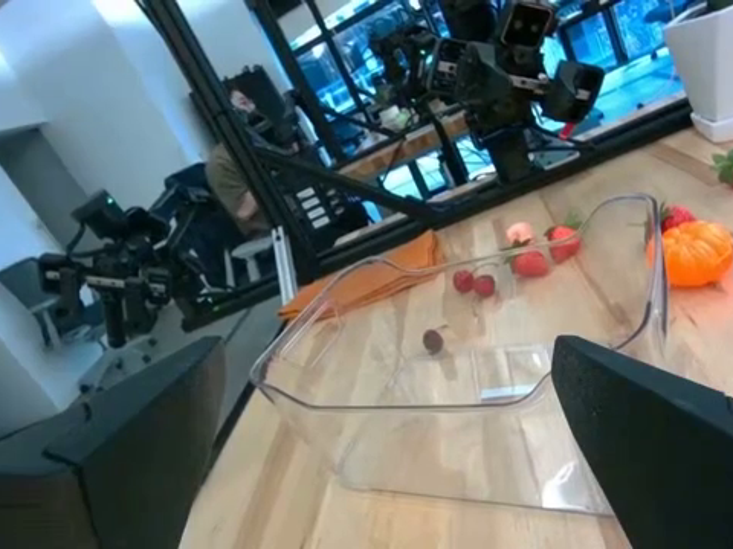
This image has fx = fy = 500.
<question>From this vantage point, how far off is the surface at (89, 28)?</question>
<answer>About 3476 mm</answer>
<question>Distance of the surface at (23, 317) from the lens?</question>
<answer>About 2945 mm</answer>
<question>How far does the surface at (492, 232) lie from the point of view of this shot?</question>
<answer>About 653 mm</answer>
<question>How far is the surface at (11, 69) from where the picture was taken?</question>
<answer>About 3587 mm</answer>
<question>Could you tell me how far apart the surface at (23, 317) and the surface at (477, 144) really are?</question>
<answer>About 3185 mm</answer>
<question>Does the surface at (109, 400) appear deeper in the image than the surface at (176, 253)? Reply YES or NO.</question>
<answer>NO</answer>
